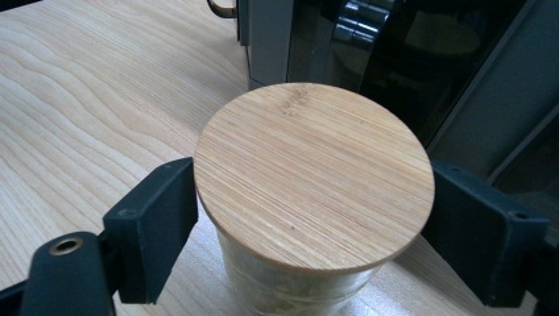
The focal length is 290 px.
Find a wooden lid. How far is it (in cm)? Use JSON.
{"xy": [313, 174], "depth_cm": 6.7}
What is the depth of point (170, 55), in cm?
26.5
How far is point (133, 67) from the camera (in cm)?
25.0
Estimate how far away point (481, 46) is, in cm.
9.8
